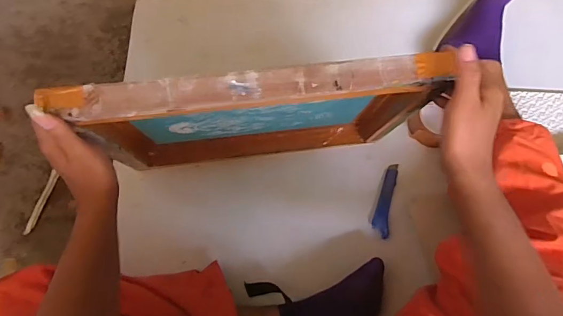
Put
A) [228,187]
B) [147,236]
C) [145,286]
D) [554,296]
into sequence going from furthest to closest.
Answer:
[228,187] → [147,236] → [145,286] → [554,296]

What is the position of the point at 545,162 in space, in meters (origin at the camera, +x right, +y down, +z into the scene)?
(0.409, 0.007, 0.639)

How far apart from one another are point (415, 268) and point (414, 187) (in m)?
0.144

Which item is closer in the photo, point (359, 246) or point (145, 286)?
point (145, 286)

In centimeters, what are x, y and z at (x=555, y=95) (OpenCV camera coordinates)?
(53.0, -12.0, 79.6)

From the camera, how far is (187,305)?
0.623 metres

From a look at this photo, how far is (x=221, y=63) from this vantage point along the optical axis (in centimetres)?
84.3

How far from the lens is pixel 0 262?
2.494 ft

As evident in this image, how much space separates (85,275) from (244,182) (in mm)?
381

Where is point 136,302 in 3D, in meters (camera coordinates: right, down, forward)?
(-0.204, 0.204, 0.580)

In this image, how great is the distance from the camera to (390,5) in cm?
86.9

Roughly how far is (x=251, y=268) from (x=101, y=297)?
1.065ft

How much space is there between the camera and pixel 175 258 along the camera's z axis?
28.16 inches

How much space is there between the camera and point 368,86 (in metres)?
0.452

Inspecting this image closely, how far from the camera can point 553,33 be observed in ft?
2.873

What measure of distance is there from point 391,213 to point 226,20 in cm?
49.8

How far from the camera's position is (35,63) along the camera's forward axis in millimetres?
902

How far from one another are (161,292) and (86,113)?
313mm

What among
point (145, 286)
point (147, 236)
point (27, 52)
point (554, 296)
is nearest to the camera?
point (554, 296)

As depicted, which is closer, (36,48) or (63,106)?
(63,106)

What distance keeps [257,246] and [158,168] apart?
0.742 feet

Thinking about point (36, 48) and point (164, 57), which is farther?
point (36, 48)

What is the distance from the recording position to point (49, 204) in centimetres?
79.5
